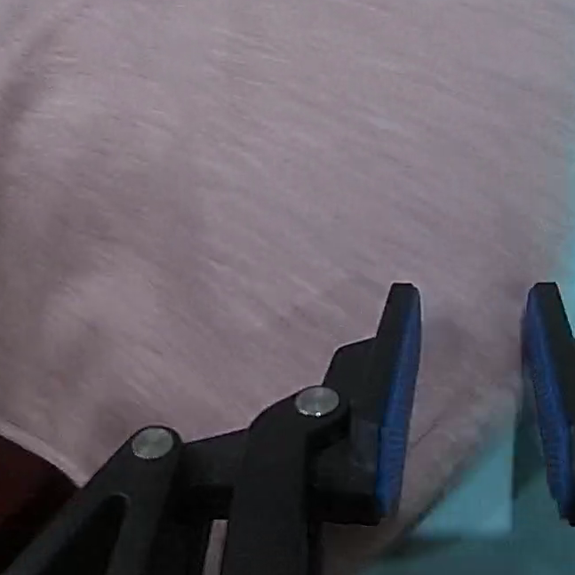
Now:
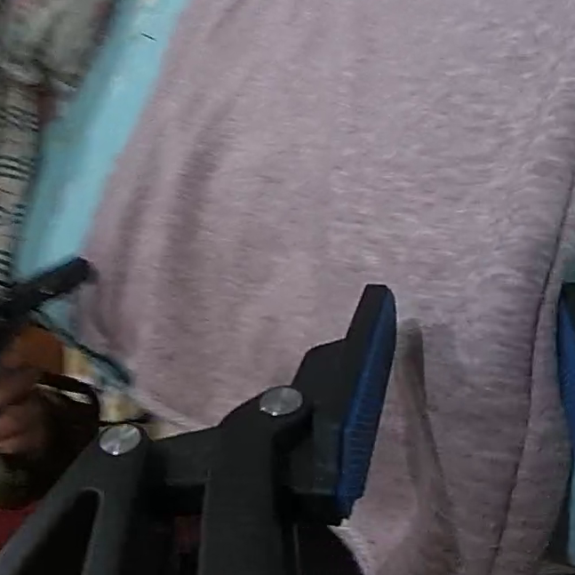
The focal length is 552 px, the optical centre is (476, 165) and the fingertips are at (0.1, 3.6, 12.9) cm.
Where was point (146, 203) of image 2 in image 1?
out of view
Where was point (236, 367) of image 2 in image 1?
[42, 366]
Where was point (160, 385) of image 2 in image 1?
out of view
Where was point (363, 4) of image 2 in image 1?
out of view
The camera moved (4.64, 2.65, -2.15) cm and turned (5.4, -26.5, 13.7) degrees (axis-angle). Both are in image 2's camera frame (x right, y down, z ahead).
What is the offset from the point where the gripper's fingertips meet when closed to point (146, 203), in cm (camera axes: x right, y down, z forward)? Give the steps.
Same point in image 1: out of view, so can't triangulate
Estimated depth ≈ 28.7 cm
Right of the camera ≈ -19.8 cm
Down from the camera ≈ 2.3 cm
Offset = (right, down, depth) - fingertips = (-19.8, 2.3, 28.7) - (0.1, 3.6, 12.9) = (-19.9, -1.3, 15.8) cm
If I closed now, would that point be between the fingertips? no
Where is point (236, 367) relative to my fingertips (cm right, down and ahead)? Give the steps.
Same point in image 1: (42, 366)
Lens distortion: too large to triangulate
Estimated depth ≈ 18.8 cm
Right of the camera ≈ -9.3 cm
Down from the camera ≈ 7.8 cm
Offset = (right, down, depth) - fingertips = (-9.3, 7.8, 18.8) - (0.1, 3.6, 12.9) = (-9.4, 4.2, 5.9) cm
If I closed now, would that point be between the fingertips? no
